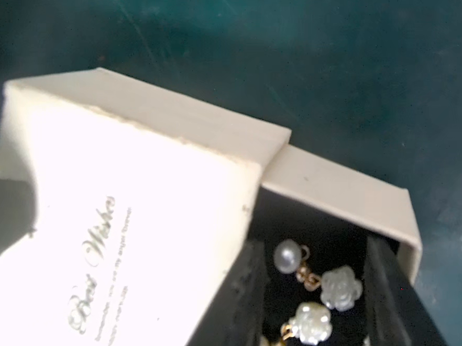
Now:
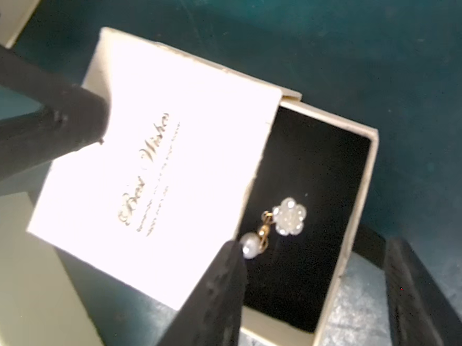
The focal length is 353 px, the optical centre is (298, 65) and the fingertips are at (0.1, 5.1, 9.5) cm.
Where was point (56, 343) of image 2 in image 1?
out of view
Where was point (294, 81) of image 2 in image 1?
[280, 111]
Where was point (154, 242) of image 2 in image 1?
out of view
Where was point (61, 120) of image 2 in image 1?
out of view
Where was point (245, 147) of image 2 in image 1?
[217, 241]
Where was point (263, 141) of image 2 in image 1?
[241, 233]
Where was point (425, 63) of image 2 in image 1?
[448, 82]
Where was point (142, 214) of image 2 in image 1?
[99, 321]
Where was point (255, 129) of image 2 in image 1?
[228, 218]
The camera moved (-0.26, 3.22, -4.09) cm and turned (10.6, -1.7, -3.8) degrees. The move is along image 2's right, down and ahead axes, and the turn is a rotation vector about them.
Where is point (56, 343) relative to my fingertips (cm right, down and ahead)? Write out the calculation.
In image 1: out of view, so can't triangulate
Depth by eye ≈ 14.8 cm
Right of the camera ≈ -10.2 cm
Down from the camera ≈ 10.9 cm
From the fingertips = (right, down, depth) − fingertips = (-10.2, 10.9, 14.8) − (0.1, 5.1, 9.5) = (-10.3, 5.8, 5.3) cm
Between the fingers? no
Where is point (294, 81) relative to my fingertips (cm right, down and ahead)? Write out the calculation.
In image 1: (280, 111)
Lens distortion: small
With the camera's turn undone = (280, 111) rotated by (-10.6, 1.7, 3.8) degrees = (285, 179)
Parallax in y = 179 − 81 = 98 px
Pixels from centre = 179 − 65 = 114 px
Depth = (focal length × move down − pixels from centre × move ahead) / parallax = (353 × 3.22 − 114 × (-4.09)) / 98 = (1136.66 − (-466.26)) / 98 = 1602.92 / 98 = 16.4 cm
Right of the camera = (x − centre x) × depth / focal length = (294 − 298) × 16.4 / 353 = -0.2 cm
Down from the camera = (y − centre y) × depth / focal length = (81 − 65) × 16.4 / 353 = 0.7 cm
From the fingertips = (right, down, depth) − fingertips = (-0.2, 0.7, 16.4) − (0.1, 5.1, 9.5) = (-0.3, -4.4, 6.9) cm
Between the fingers? no
